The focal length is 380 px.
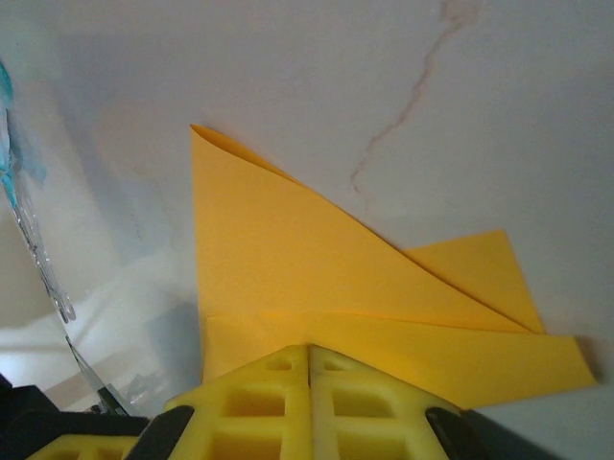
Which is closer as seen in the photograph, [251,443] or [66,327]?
[251,443]

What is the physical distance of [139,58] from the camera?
10.4 centimetres

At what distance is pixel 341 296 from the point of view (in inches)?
3.03

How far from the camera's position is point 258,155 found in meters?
0.081

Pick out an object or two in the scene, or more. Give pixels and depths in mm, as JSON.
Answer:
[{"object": "sheet", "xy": [307, 259], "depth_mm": 81}]

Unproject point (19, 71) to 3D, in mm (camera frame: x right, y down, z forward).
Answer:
(-160, -89, 209)

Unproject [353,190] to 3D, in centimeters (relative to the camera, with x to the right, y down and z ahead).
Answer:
(0.8, -0.7, 6.6)

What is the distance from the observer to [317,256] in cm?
7.8

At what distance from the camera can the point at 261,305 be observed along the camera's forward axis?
0.101 m

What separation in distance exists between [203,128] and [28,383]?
74.2cm

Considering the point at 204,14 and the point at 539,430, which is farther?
the point at 204,14

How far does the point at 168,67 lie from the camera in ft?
0.310

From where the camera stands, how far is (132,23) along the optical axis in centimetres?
9.9

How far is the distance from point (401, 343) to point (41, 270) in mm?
609

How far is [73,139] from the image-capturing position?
0.593ft

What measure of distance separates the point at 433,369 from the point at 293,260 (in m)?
0.036

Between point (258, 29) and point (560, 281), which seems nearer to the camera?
point (560, 281)

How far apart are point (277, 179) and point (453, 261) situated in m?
0.038
